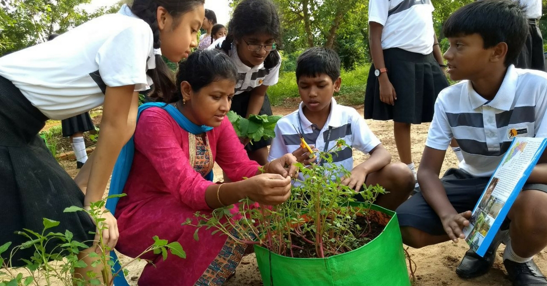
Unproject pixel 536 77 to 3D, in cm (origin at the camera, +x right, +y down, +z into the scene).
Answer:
(114, -28, 185)

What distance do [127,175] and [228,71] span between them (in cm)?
67

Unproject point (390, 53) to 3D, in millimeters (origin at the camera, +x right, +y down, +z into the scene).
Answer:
(855, -658, 3123)

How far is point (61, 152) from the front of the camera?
21.6 ft

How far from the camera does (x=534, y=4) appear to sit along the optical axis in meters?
3.30

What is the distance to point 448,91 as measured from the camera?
82.5 inches

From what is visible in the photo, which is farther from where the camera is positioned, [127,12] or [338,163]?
[338,163]

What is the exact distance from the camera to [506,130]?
1897 millimetres

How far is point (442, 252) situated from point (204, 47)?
4.12 meters

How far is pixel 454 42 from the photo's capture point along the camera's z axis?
2.01m

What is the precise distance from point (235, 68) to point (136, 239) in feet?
2.93

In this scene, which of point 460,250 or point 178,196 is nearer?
point 178,196

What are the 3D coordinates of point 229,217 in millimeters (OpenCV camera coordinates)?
(-178, 297, 1715)

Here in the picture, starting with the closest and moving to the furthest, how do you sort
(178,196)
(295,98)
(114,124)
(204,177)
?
1. (114,124)
2. (178,196)
3. (204,177)
4. (295,98)

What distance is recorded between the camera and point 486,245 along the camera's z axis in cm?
143

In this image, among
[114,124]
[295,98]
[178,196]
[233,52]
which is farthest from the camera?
[295,98]

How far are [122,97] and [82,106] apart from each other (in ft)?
0.57

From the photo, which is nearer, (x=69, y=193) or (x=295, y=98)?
(x=69, y=193)

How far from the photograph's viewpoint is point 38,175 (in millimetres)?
1468

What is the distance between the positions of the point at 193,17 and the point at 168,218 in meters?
0.85

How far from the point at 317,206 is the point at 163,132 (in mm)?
750

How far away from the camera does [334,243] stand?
161 cm

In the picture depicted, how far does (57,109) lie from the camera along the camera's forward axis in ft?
4.93
